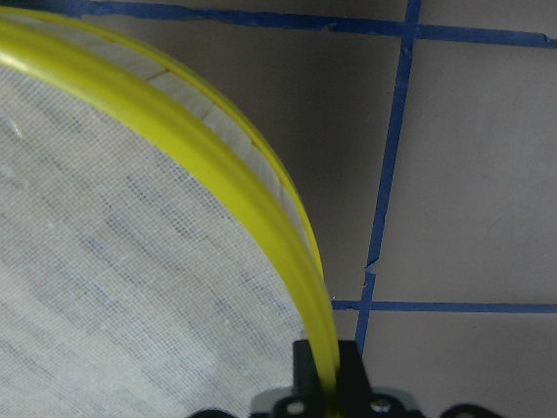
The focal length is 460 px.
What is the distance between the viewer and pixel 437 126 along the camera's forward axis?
1.158ft

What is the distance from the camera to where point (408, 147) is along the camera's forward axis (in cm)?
35.9

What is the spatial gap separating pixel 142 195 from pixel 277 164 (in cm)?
4.7

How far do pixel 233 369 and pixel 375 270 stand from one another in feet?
0.84

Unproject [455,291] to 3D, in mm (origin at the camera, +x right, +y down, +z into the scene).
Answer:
(163, 75, 414)

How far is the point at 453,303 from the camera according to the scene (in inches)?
16.53

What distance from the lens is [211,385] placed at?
173mm

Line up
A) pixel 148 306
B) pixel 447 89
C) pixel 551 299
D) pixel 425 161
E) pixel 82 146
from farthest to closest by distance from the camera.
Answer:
pixel 551 299 > pixel 425 161 > pixel 447 89 > pixel 148 306 > pixel 82 146

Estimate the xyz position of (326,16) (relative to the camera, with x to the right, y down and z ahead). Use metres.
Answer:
(0.034, -0.136, 0.319)

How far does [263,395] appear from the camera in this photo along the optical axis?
170 mm

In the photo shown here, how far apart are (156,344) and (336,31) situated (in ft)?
0.82

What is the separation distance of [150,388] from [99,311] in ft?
0.12

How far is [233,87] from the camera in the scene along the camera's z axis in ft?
1.10

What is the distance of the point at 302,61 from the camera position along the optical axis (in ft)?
1.08

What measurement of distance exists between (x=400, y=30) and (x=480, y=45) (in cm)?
6.1

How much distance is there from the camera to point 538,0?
319 mm

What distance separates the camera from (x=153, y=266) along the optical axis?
155 millimetres

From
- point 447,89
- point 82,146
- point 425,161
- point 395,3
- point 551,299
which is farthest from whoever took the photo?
point 551,299

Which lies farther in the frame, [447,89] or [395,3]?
[447,89]

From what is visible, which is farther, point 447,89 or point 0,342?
point 447,89

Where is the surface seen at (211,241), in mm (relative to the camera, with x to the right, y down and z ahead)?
(-21, 10, 147)

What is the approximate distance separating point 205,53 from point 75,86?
24.1 cm

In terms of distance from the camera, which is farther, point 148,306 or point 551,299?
point 551,299
